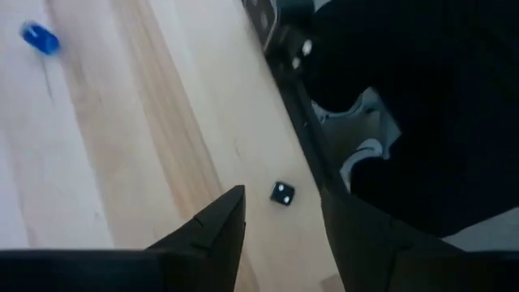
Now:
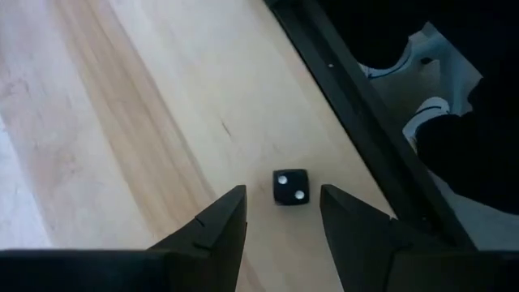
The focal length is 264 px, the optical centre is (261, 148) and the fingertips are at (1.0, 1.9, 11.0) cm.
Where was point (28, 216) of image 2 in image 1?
[90, 196]
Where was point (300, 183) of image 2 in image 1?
[289, 191]
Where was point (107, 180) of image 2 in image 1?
[152, 177]
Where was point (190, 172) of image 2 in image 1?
[210, 176]
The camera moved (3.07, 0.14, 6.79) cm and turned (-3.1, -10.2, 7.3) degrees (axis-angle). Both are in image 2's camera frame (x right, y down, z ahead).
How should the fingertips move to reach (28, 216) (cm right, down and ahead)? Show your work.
Same point in image 1: (90, 196)
Lens distortion: small
With the camera's turn undone = (90, 196) rotated by (3.1, 10.2, -7.3) degrees = (157, 194)
Parallax in x = 157 - 28 = 129 px
Pixels from centre = 157 - 261 = -104 px
Depth = (focal length * move right - pixels from centre * move ahead) / parallax = (264 * 3.07 - (-104) * 6.79) / 129 = (810.48 - (-706.16)) / 129 = 1516.64 / 129 = 11.8 cm
Right of the camera ≈ -10.6 cm
Down from the camera ≈ 3.1 cm
Offset = (right, down, depth) - fingertips = (-10.6, 3.1, 11.8) - (1.0, 1.9, 11.0) = (-11.6, 1.2, 0.8) cm
Would the fingertips close on that exact spot? no
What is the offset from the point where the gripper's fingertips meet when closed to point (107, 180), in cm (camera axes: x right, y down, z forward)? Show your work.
Same point in image 1: (152, 177)
Lens distortion: small
With the camera's turn undone = (152, 177) rotated by (3.1, 10.2, -7.3) degrees = (207, 171)
Parallax in x = 207 - 107 = 100 px
Pixels from centre = 207 - 261 = -54 px
Depth = (focal length * move right - pixels from centre * move ahead) / parallax = (264 * 3.07 - (-54) * 6.79) / 100 = (810.48 - (-366.66)) / 100 = 1177.14 / 100 = 11.8 cm
Right of the camera = (x - centre x) * depth / focal length = (107 - 261) * 11.8 / 264 = -6.9 cm
Down from the camera = (y - centre y) * depth / focal length = (180 - 148) * 11.8 / 264 = 1.4 cm
Offset = (right, down, depth) - fingertips = (-6.9, 1.4, 11.8) - (1.0, 1.9, 11.0) = (-7.9, -0.5, 0.8) cm
Would the fingertips close on that exact spot? no
